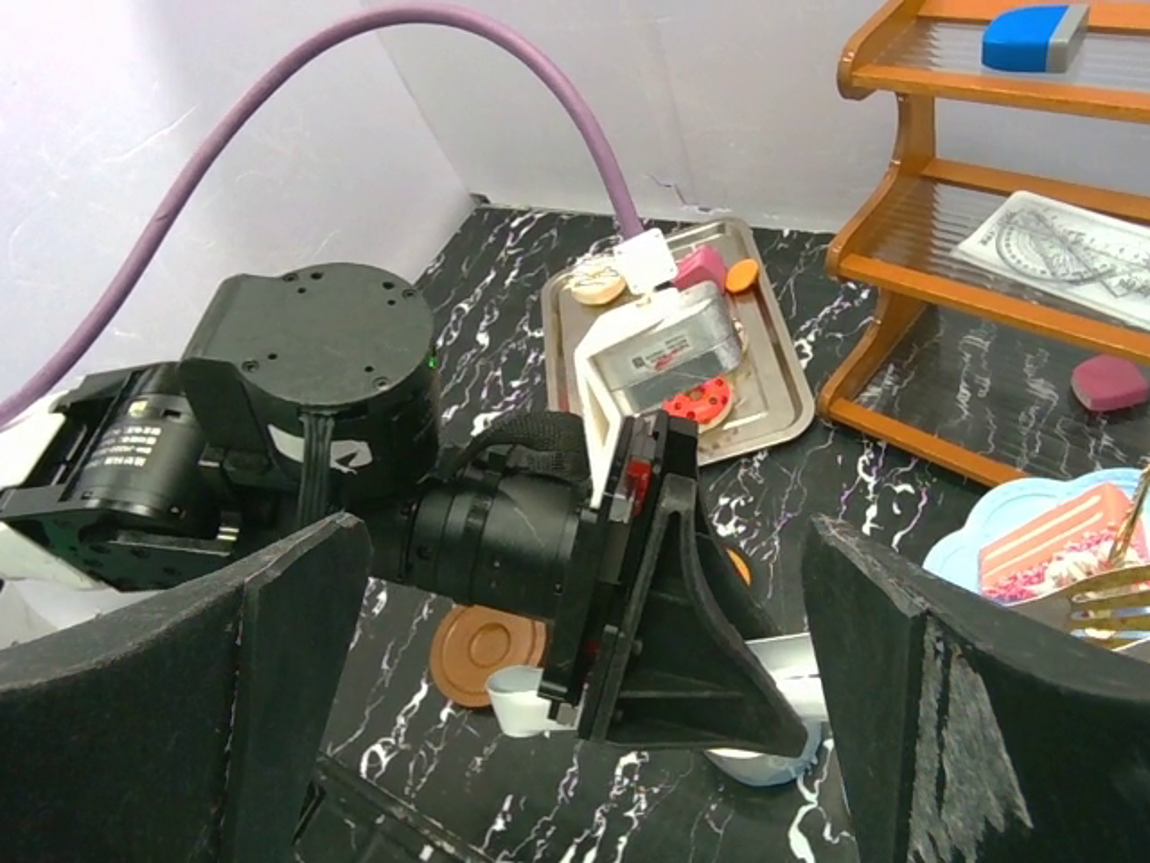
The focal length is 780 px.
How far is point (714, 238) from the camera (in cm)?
92.1
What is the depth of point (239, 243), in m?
0.901
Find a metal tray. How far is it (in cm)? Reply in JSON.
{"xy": [768, 418], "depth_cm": 73.8}
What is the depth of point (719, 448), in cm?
72.8
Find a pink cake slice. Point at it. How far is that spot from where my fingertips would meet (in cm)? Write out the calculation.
Where the fingertips would meet: at (578, 532), depth ≈ 14.9 cm
Pink cake slice: at (1048, 552), depth ≈ 35.0 cm
Ahead = object depth - fingertip depth = 35.0 - 14.9 = 20.1 cm
Right of the fingertips ≈ 20.2 cm
Down from the fingertips ≈ 3.3 cm
Total distance = √(ahead² + right² + down²) = √(20.1² + 20.2² + 3.3²) = 28.7 cm
